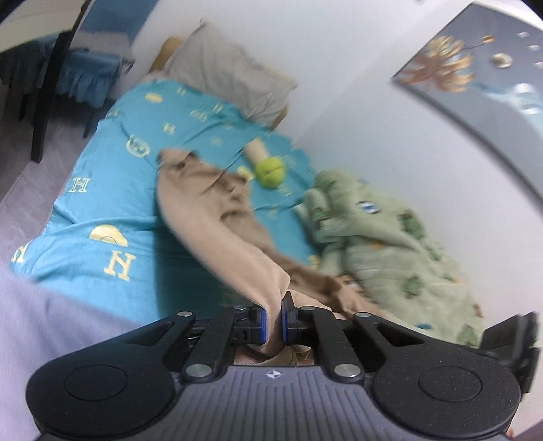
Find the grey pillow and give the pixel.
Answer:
(224, 74)

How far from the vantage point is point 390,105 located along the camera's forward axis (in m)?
1.147

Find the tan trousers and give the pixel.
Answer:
(203, 217)

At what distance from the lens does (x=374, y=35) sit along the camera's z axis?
114.9 centimetres

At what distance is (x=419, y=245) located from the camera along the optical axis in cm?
58.1

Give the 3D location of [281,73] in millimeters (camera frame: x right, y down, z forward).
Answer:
(48, -962, 1264)

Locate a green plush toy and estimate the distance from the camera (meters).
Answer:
[270, 172], 0.864 meters

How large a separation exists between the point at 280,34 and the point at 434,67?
87.3cm

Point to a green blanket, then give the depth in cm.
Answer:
(383, 234), 62.0 cm

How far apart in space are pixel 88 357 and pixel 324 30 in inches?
66.28

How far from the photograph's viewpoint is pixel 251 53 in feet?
3.798

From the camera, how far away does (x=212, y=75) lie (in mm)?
1025

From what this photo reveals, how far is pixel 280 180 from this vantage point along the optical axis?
90.4cm

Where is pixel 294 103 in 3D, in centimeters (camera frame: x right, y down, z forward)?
(13.6, -86.4, 147.1)

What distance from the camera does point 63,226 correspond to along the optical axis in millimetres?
317

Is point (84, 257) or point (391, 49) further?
point (391, 49)

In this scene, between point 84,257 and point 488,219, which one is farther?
point 488,219

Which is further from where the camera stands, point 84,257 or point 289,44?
point 289,44

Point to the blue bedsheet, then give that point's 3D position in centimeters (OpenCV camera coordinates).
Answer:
(101, 190), at (-34.8, -9.5, 41.9)

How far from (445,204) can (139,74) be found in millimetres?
1668

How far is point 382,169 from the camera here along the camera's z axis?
3.702 feet

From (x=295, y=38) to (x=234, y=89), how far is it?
1.694 feet
